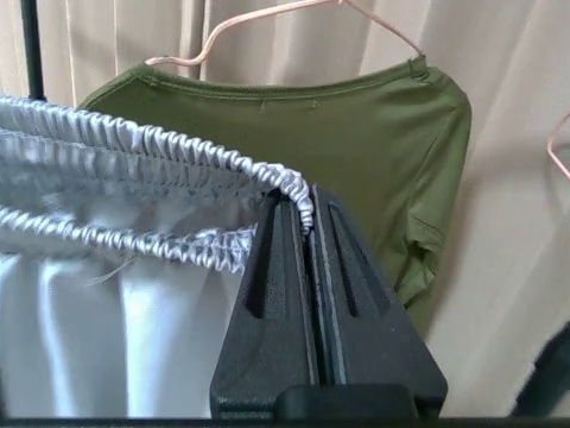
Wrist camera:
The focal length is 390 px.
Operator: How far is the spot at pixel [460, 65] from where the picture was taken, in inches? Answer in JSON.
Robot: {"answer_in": 17.5}
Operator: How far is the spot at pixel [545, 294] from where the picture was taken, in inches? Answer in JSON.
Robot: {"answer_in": 19.9}
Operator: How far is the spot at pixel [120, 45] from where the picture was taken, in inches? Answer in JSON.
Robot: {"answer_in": 24.1}
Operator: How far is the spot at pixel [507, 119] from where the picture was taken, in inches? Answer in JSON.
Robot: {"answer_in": 17.6}
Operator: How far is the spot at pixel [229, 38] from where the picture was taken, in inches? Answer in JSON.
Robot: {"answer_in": 21.5}
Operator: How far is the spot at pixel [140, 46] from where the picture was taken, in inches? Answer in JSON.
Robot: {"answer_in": 23.8}
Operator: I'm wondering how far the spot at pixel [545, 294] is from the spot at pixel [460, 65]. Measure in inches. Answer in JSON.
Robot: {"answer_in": 12.1}
